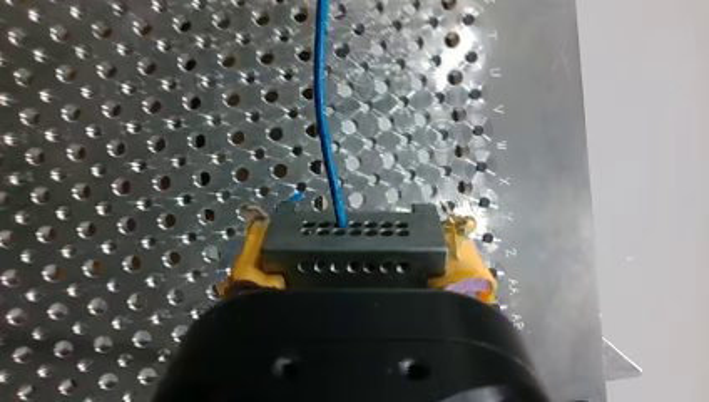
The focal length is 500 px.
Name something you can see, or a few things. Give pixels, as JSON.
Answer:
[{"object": "connector", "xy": [351, 242]}, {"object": "cable", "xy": [321, 108]}]

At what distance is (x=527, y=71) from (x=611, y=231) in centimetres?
11.1

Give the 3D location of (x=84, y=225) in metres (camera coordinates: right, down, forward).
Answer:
(-0.143, 0.005, 0.267)

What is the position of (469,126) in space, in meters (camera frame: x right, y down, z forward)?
(0.064, -0.050, 0.287)

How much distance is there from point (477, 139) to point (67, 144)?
0.731 feet

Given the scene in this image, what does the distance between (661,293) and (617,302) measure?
0.029 m

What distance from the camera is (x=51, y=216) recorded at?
0.263 metres

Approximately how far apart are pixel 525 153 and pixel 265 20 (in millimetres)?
166

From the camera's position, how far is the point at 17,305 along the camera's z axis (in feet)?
0.859

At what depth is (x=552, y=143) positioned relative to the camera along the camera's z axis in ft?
0.969

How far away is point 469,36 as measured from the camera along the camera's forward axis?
11.34 inches

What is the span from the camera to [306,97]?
28.4 centimetres

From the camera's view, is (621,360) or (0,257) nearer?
(0,257)

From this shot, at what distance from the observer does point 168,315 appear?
275 mm

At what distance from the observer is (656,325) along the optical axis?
318mm

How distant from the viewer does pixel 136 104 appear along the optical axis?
10.73 inches
